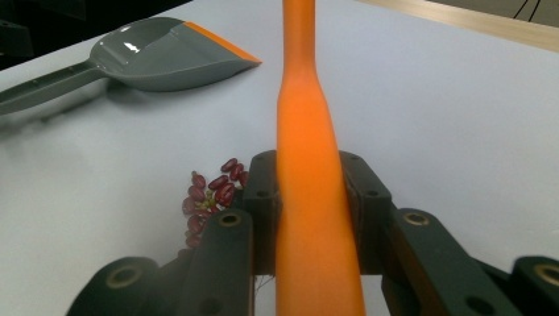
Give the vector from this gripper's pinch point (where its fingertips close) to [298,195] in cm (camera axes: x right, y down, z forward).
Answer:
(-0.3, 0.5, -2.9)

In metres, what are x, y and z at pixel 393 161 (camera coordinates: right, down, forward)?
(0.083, 0.003, 0.207)

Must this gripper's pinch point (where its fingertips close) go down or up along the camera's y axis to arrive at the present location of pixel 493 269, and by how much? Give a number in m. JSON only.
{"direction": "down", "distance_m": 0.019}

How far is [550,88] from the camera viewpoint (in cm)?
23.9

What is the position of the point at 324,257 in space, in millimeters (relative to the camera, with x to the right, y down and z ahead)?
(11, 25, 71)

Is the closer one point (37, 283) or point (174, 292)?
point (174, 292)

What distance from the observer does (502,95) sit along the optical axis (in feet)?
0.79

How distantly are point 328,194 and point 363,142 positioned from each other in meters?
0.15

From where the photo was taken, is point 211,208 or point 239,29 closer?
point 211,208

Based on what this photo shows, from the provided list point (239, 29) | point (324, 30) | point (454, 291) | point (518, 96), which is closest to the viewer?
point (454, 291)

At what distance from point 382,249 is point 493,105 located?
227 millimetres

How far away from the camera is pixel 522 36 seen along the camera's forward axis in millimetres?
330

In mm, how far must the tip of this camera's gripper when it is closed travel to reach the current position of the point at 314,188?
29

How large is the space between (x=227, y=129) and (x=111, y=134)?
0.372 feet

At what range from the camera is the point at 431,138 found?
0.22 meters

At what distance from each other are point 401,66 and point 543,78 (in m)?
0.12

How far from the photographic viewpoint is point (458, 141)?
213 mm

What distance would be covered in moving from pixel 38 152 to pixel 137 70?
13.7 cm

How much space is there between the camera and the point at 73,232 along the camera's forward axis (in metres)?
0.20

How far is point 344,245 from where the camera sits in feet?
0.24

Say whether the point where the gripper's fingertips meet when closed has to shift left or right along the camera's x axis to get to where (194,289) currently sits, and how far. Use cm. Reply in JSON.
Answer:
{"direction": "left", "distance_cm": 2.4}

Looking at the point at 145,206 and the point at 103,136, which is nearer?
the point at 145,206

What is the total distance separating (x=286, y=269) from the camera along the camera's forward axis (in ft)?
0.23

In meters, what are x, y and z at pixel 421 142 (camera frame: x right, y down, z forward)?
(0.108, -0.011, 0.216)

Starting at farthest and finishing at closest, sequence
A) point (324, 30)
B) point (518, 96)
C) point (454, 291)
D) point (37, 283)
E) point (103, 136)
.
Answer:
point (324, 30), point (103, 136), point (518, 96), point (37, 283), point (454, 291)

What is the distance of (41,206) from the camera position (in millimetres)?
219

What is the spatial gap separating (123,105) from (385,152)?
262mm
